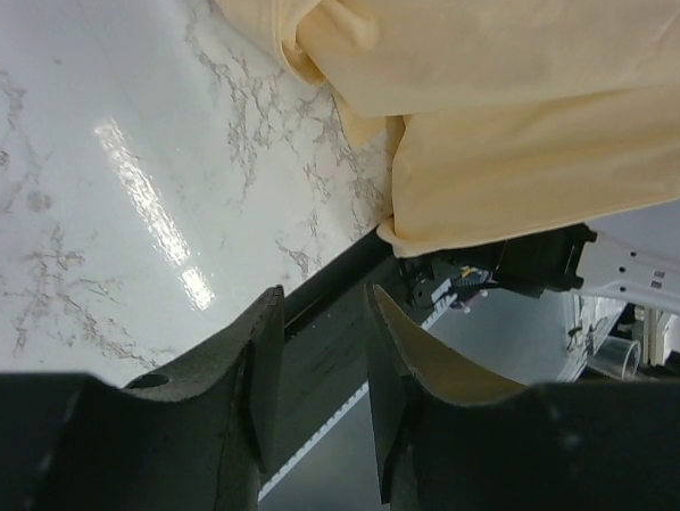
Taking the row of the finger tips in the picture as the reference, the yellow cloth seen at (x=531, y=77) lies above it.
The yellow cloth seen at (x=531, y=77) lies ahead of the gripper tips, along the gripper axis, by 195 millimeters.
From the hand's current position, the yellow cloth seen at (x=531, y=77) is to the right.
